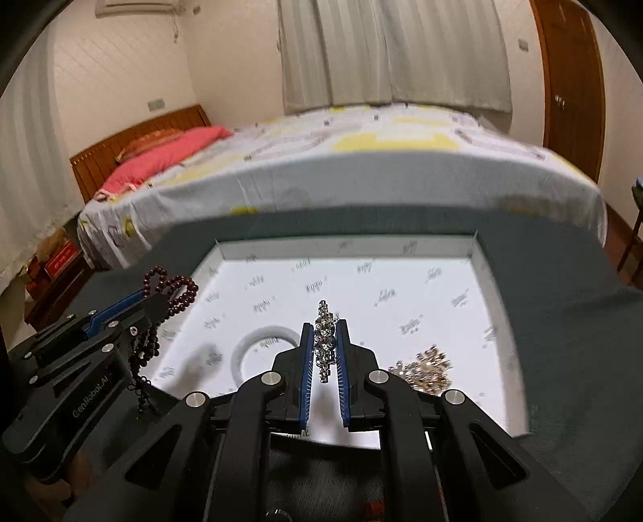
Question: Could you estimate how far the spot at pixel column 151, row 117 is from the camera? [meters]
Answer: 1.272 m.

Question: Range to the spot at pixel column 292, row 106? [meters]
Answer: 1.547 m.

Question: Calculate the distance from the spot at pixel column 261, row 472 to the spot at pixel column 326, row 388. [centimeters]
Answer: 13.8 cm.

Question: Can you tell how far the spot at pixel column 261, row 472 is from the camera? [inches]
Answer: 1.7 in.

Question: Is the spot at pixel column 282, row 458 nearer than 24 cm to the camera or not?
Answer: Yes.

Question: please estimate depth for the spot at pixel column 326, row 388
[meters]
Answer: 0.173 m.

